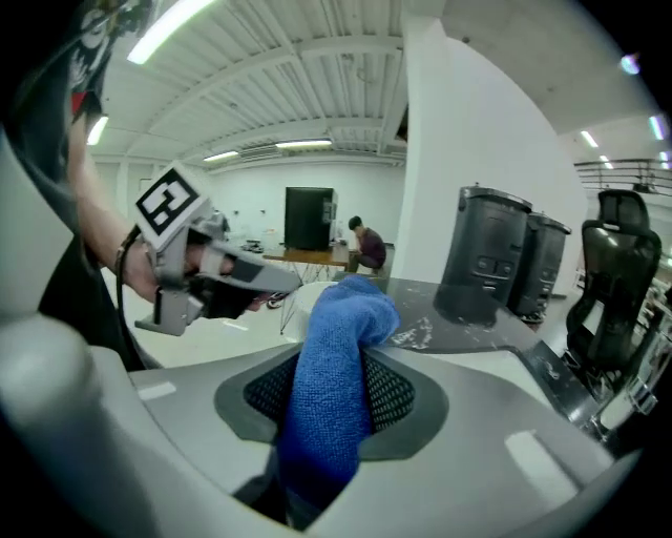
depth to point 311,132 (meters):
2.66
point 441,353 camera distance (meters):
0.20
depth to point 359,191 (meters):
3.90
point 420,260 vs point 370,154 nearer:
point 420,260
